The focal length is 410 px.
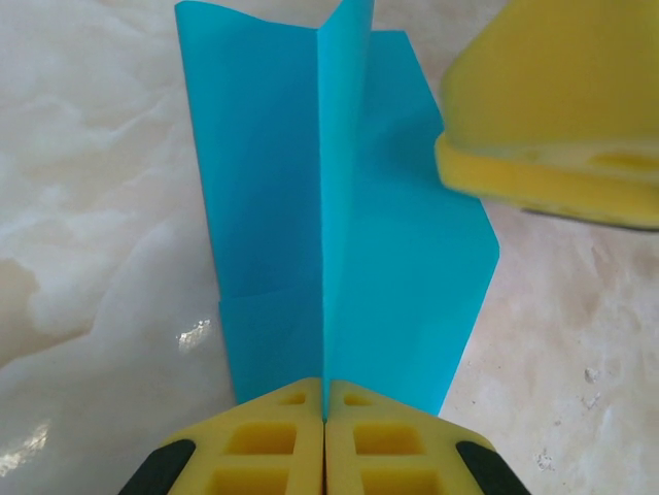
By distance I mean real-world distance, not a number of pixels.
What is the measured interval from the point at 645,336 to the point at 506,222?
98mm

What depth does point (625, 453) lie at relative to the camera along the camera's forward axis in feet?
0.543

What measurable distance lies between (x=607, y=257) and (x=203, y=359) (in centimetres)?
19.6

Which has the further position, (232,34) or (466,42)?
(466,42)

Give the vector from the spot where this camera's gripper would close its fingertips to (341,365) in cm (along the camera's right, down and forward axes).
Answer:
(0.5, 0.0, 2.8)

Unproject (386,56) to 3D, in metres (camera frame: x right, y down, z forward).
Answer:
(0.026, -0.079, 0.163)

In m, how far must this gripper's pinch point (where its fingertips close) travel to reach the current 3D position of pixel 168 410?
0.039

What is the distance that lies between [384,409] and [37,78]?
118mm

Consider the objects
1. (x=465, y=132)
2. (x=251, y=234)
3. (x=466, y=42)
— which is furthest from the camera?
(x=466, y=42)

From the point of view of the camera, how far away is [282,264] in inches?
4.78

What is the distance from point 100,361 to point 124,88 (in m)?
0.075

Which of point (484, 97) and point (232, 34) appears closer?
point (484, 97)

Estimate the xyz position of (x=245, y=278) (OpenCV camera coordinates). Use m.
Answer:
(-0.022, 0.008, 0.115)

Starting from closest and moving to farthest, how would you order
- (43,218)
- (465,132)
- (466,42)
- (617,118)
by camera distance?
(617,118) < (465,132) < (43,218) < (466,42)

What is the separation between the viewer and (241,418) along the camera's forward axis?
2.82 inches

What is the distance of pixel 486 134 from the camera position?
7.2cm

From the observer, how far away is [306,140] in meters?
0.135

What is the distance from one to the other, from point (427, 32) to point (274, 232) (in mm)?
127

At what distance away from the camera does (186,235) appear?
4.39 inches

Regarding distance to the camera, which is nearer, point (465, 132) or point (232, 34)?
point (465, 132)

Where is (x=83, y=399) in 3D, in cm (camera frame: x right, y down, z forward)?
(-5.5, 3.4, 9.2)

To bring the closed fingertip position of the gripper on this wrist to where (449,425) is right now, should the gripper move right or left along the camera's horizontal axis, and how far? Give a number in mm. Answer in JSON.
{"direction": "right", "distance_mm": 21}

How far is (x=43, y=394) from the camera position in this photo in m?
0.089

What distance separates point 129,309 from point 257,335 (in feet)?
0.111

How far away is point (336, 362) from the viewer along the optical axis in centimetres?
12.2

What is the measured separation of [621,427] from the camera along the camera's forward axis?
0.169m

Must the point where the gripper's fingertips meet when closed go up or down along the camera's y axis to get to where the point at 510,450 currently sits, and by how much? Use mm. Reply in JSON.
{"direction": "down", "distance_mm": 35}
